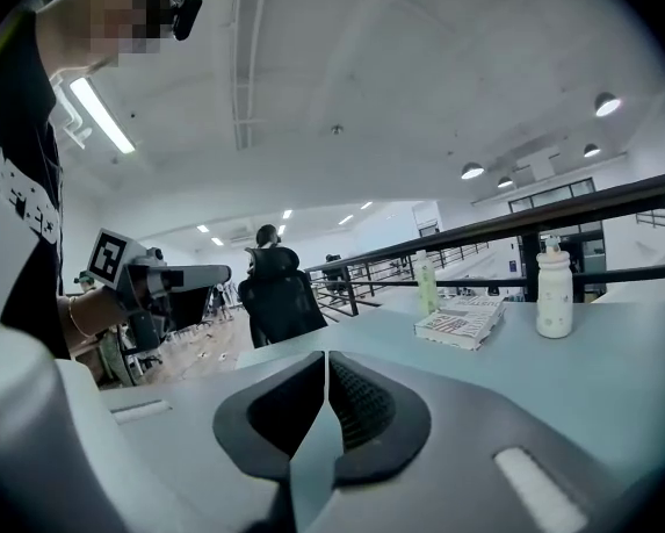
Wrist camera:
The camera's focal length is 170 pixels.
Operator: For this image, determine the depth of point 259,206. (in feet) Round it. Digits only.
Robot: 9
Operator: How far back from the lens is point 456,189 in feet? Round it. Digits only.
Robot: 16
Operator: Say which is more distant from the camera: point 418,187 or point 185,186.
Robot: point 418,187
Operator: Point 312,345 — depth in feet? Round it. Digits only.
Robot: 2
